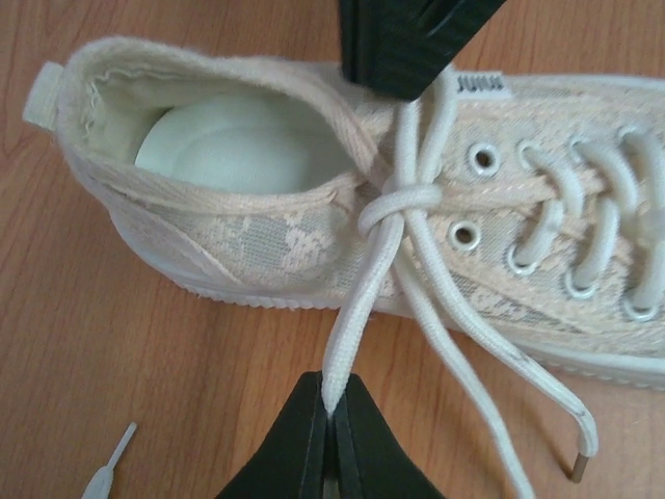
**Can you estimate how far the surface at <43, 440> is from the surface at <552, 480>, in cm?**
about 19.7 centimetres

**Which is closest to the camera between the surface at <185, 292> and the surface at <418, 206>?**
the surface at <418, 206>

**From the camera's point of view, which is nearer: the surface at <646, 339> or the surface at <223, 418>?**
the surface at <646, 339>

**Say the depth of the surface at <43, 440>. [cm]**
about 16.5 centimetres

**Give me the depth of the surface at <471, 446>. [cm]**
about 14.6 centimetres

